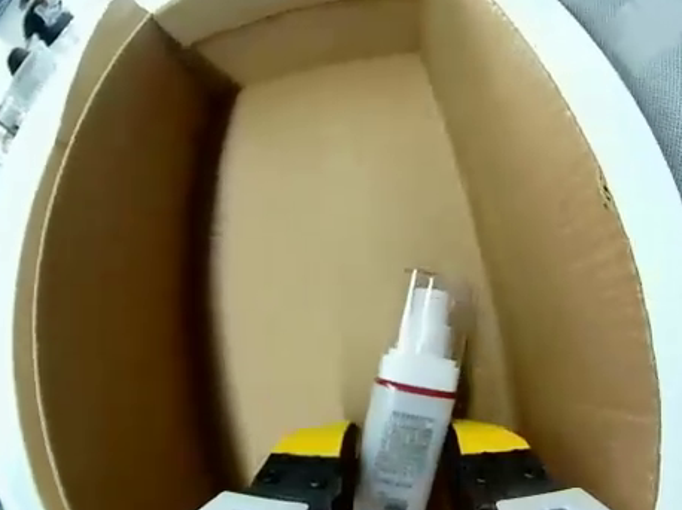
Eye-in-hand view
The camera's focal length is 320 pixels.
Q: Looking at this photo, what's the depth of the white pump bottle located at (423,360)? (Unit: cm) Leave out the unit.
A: 9.8
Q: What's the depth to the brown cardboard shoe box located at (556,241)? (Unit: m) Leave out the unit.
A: 0.064
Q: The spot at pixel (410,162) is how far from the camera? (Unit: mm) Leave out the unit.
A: 150
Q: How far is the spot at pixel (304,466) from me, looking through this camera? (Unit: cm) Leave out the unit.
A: 7.5
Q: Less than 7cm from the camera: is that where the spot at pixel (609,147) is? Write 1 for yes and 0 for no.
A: 0
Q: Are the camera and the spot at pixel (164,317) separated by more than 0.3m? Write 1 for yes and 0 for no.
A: 0
